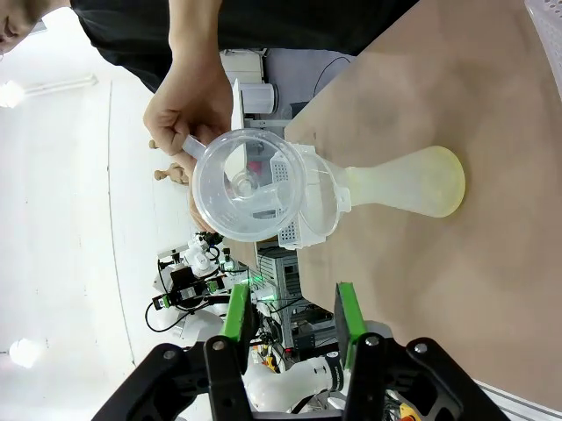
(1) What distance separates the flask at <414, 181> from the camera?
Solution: Maybe 37.3 centimeters.
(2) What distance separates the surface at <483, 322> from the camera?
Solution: Maybe 36.4 centimeters.
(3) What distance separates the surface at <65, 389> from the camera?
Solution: Maybe 342.7 centimeters.
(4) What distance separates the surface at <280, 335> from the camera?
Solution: Maybe 196.3 centimeters.
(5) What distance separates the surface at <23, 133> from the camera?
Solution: Maybe 362.0 centimeters.
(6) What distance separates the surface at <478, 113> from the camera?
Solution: Maybe 34.9 centimeters.
